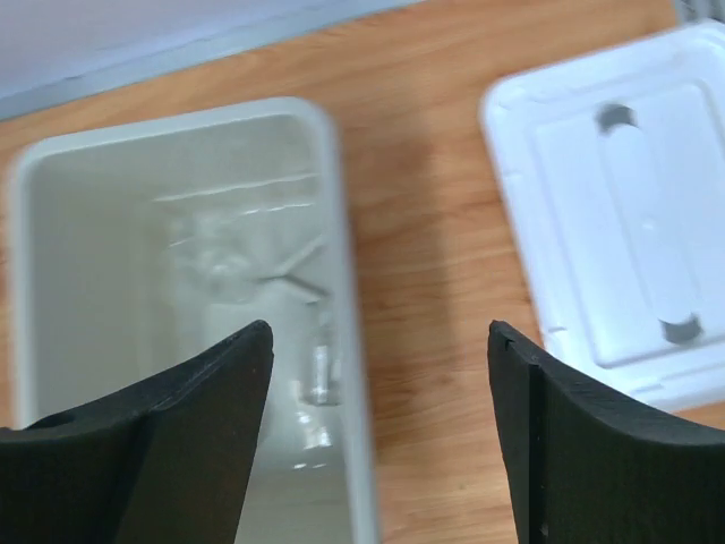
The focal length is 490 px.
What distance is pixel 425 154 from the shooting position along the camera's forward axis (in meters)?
0.422

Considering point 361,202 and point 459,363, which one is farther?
point 361,202

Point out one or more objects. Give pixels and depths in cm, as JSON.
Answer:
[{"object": "white lid", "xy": [660, 217], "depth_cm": 37.9}]

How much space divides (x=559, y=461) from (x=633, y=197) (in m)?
0.371

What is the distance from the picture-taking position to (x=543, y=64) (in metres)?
0.410

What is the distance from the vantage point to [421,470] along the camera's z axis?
0.403 m

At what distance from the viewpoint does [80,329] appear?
34.9cm

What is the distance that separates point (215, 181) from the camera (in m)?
0.396

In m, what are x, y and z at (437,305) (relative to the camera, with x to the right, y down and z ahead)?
(0.064, 0.028, 0.411)

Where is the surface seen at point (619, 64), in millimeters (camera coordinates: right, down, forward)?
(216, -175, 391)

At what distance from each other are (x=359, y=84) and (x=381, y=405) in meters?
0.283

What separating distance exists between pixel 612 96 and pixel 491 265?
175mm

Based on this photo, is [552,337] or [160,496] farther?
[552,337]

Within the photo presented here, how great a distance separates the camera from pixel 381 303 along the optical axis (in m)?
0.420

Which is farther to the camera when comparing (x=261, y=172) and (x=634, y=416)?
(x=261, y=172)

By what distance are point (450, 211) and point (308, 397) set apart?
20.1 cm

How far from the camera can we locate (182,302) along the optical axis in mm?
442

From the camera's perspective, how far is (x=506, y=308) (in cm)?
40.0
